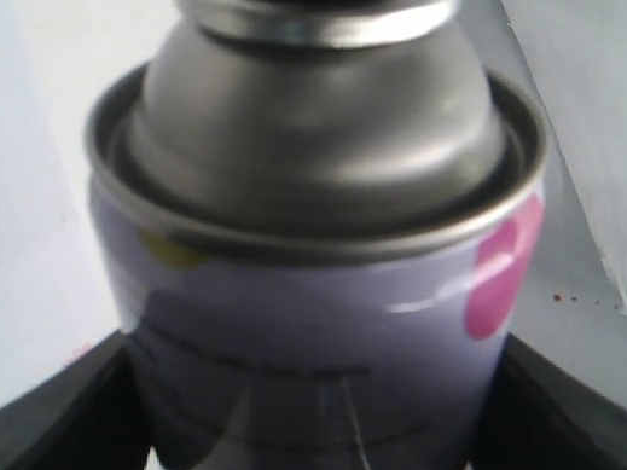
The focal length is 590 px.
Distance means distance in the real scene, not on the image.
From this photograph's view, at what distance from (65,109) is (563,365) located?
758 millimetres

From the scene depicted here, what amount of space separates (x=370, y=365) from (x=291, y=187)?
2.6 centimetres

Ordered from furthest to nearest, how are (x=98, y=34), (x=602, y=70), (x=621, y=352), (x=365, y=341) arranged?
1. (x=621, y=352)
2. (x=602, y=70)
3. (x=98, y=34)
4. (x=365, y=341)

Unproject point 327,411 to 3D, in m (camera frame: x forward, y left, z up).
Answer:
(0.081, -0.002, -0.024)

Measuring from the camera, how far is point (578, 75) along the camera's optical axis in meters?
0.653

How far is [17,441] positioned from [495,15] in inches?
27.43

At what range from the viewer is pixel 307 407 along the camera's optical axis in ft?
0.266

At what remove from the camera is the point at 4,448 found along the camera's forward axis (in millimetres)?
75

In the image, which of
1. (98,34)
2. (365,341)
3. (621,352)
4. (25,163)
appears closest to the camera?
(365,341)

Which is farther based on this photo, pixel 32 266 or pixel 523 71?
pixel 523 71

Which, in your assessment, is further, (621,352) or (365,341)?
(621,352)

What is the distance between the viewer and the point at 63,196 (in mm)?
250

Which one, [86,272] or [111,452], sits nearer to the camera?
[111,452]

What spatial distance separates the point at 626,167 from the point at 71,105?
0.612 m

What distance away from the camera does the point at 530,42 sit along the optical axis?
0.664 m

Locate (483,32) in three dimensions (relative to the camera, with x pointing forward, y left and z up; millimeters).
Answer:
(686, -194, 232)

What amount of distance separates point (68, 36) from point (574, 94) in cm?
57.7

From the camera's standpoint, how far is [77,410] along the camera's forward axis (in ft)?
0.280

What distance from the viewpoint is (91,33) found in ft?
0.834

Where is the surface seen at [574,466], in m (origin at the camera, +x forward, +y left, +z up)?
(0.082, -0.035, -0.031)

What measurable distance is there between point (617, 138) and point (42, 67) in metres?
0.612

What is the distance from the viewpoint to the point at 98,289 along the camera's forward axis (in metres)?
0.273

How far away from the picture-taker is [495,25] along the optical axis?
0.676m
